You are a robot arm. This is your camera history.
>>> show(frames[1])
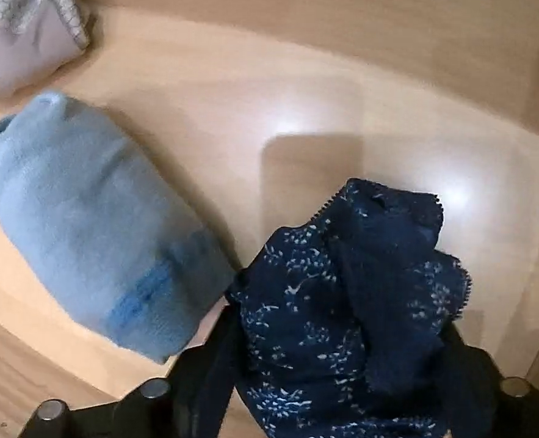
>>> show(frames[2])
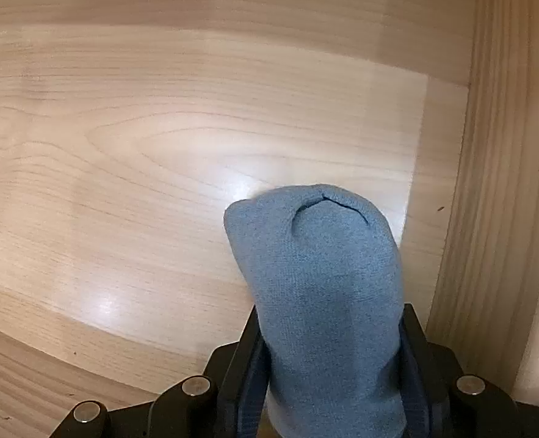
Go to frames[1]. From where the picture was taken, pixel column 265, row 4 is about ten centimetres away.
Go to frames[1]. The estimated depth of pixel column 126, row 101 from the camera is eleven centimetres.
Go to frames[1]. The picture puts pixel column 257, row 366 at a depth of ten centimetres.
